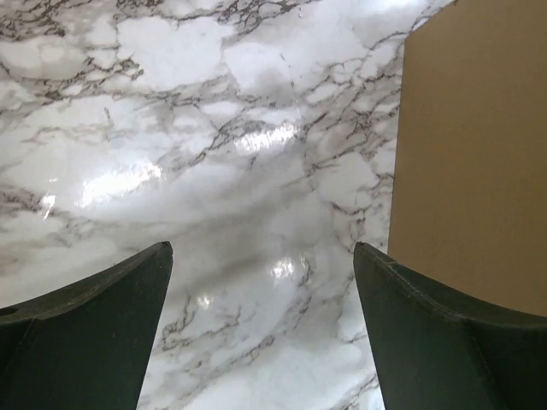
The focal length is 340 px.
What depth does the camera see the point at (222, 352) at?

approx. 21.0 cm

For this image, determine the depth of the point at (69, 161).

approx. 18.0 cm

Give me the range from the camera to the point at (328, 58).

approx. 21.7 cm

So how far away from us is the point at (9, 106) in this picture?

approx. 17.1 cm

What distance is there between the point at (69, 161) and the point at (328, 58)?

approx. 16.7 cm

